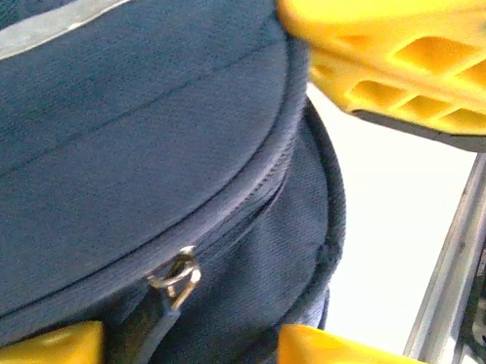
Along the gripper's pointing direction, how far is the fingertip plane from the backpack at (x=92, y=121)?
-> 0.6 cm
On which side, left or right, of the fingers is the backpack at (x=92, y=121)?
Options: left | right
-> left
